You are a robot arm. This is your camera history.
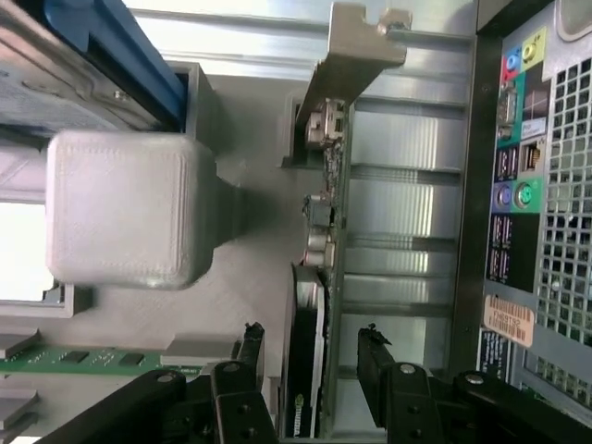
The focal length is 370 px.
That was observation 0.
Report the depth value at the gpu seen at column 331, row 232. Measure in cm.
13.6 centimetres
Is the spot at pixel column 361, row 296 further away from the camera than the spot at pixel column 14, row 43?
Yes
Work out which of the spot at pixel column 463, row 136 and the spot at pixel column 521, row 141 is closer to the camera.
The spot at pixel column 521, row 141
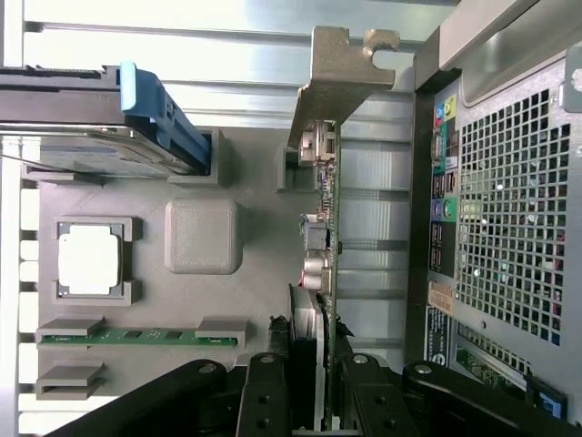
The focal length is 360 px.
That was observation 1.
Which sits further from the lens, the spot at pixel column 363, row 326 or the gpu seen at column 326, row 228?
The spot at pixel column 363, row 326
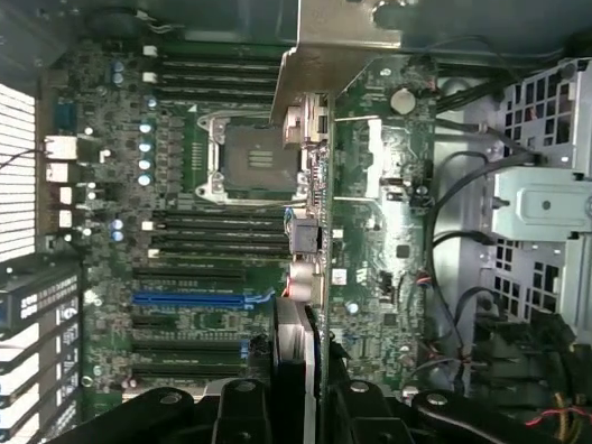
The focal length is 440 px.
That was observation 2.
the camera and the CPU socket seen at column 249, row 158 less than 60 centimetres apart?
Yes
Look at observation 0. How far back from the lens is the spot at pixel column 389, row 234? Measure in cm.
21.6 centimetres
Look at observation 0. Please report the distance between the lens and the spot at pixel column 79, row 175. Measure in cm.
6.4 centimetres
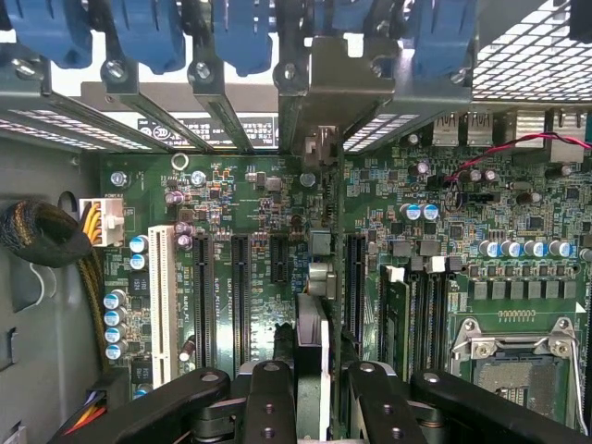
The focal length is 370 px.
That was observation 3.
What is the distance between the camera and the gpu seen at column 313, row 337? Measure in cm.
12.7 centimetres
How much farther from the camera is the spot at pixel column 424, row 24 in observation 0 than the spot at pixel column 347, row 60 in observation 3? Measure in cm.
12.6 centimetres
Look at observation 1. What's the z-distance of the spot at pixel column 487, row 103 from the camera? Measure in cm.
20.2 centimetres
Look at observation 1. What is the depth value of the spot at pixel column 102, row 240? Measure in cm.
25.6 centimetres
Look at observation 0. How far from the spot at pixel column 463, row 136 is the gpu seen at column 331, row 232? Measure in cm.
12.2 centimetres
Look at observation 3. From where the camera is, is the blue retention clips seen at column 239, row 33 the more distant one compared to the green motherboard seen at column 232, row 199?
No
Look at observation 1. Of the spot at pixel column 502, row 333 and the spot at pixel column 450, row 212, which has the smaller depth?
The spot at pixel column 502, row 333
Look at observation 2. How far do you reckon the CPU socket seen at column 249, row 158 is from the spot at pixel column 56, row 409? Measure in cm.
23.7 centimetres
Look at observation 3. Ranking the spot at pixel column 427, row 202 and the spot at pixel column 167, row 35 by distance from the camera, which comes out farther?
The spot at pixel column 427, row 202
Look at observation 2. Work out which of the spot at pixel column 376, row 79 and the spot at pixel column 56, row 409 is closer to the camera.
The spot at pixel column 56, row 409
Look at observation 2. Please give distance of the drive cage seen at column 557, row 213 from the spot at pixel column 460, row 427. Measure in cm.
25.3 centimetres
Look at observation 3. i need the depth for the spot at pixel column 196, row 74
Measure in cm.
8.6 centimetres
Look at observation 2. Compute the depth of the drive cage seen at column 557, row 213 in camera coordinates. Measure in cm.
29.9 centimetres
